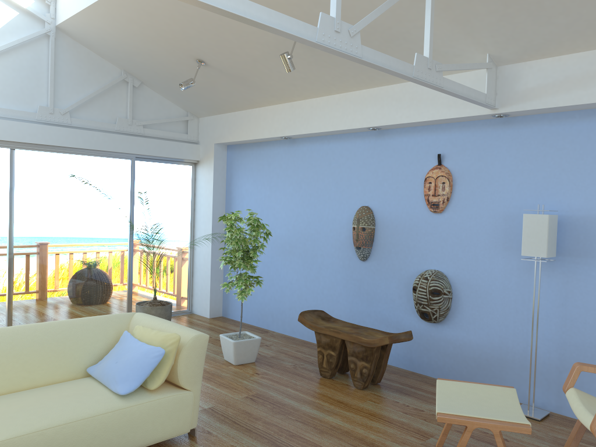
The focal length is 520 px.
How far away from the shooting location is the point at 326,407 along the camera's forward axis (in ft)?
12.3

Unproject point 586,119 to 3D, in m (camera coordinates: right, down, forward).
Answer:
(2.03, -0.74, 3.63)

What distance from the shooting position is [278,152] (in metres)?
5.90

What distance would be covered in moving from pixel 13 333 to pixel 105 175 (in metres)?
3.06

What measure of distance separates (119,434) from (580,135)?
3556 millimetres

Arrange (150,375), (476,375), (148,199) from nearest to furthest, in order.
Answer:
1. (150,375)
2. (476,375)
3. (148,199)

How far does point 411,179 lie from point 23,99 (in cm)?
397

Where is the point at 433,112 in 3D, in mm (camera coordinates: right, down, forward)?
(1124, -917, 4268)

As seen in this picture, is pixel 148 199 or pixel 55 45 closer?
pixel 55 45

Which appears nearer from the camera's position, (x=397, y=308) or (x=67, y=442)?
(x=67, y=442)

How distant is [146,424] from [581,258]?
3086mm

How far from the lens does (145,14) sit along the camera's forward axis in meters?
4.66

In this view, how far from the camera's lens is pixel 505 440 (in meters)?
3.30

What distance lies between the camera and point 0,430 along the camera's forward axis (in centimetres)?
244

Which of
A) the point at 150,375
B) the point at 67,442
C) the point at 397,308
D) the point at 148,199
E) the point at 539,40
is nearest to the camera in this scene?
the point at 67,442

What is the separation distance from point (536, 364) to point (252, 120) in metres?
3.83

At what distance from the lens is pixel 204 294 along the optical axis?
6.61 m

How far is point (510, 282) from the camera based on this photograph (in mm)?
4017

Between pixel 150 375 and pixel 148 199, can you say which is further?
pixel 148 199

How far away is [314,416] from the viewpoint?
11.7ft

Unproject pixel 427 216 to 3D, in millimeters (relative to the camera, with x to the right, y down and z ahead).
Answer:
(1138, -64, 4535)

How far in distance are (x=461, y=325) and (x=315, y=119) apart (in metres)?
2.42

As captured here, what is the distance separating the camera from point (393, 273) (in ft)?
15.7
